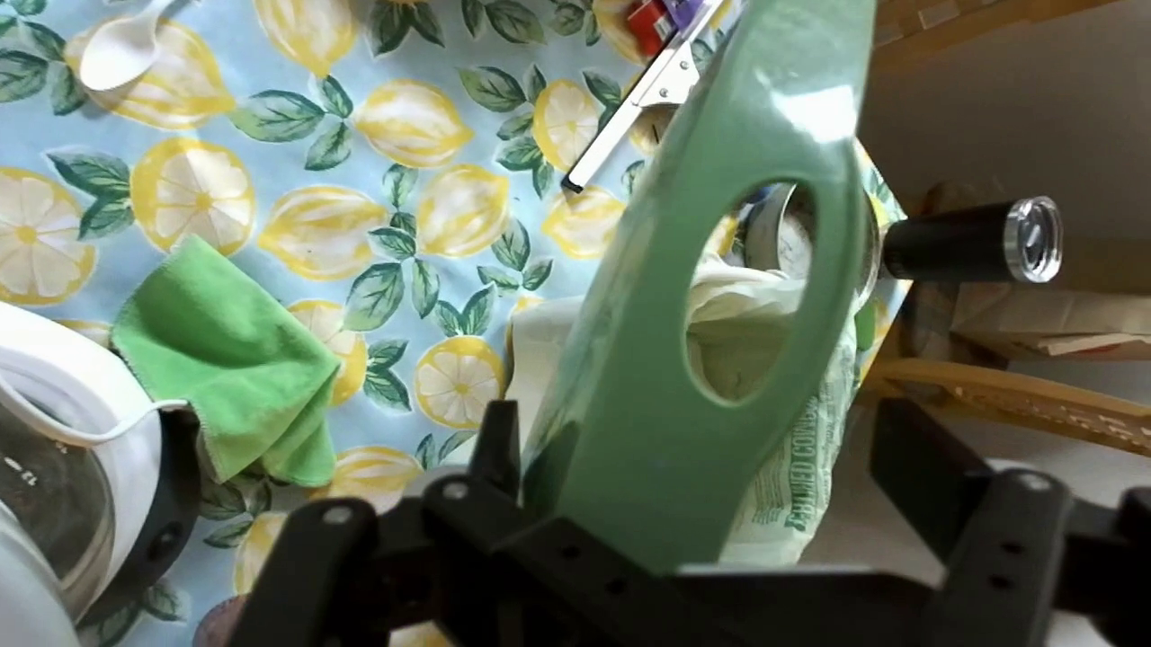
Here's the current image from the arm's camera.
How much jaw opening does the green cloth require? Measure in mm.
Around 88 millimetres
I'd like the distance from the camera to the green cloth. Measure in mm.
Around 418 millimetres
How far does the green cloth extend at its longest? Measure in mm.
Around 169 millimetres
